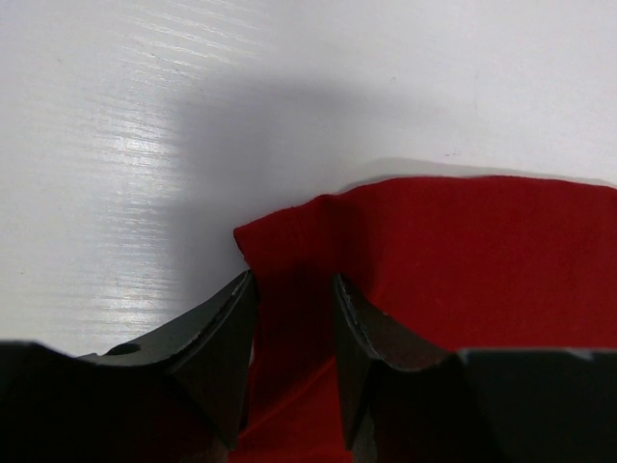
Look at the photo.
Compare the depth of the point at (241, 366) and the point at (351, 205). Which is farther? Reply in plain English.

Looking at the point at (241, 366) and the point at (351, 205), the one further back is the point at (351, 205).

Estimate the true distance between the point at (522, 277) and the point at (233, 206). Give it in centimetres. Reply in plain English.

The segment joining the point at (522, 277) and the point at (233, 206) has a length of 14.1 cm.

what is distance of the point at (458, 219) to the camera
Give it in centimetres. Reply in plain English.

From the viewpoint of this photo, the point at (458, 219) is 16.6 cm away.

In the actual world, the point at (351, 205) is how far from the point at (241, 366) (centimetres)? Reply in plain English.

The point at (241, 366) lies at a distance from the point at (351, 205) of about 7.2 cm.

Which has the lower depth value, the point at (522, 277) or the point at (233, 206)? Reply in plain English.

For the point at (522, 277) versus the point at (233, 206), closer to the camera is the point at (233, 206).

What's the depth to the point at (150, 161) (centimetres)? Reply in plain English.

By my estimate, the point at (150, 161) is 13.3 cm from the camera.

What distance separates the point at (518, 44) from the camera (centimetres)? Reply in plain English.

Seen from the camera, the point at (518, 44) lies at a depth of 15.4 cm.

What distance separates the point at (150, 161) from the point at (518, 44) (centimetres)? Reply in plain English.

A straight line from the point at (150, 161) to the point at (518, 44) would be 15.3 cm long.

